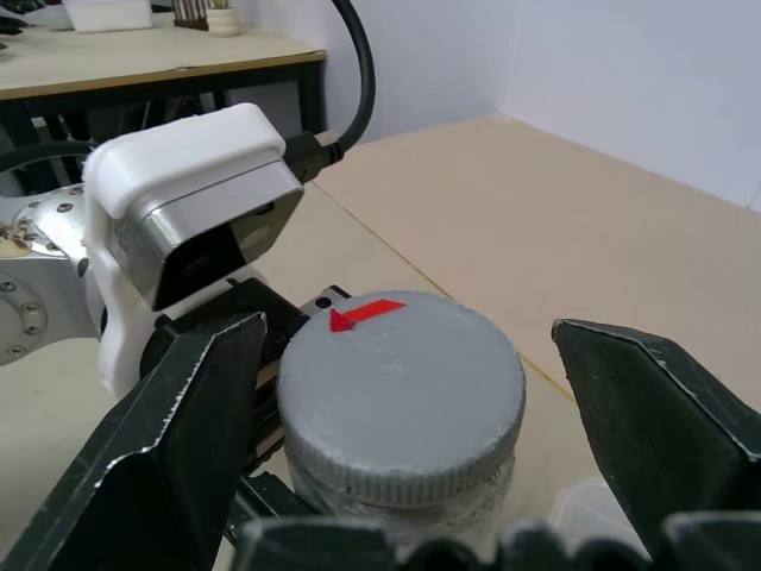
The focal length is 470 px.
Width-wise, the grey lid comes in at 5 centimeters.
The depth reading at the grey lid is 8 centimeters.
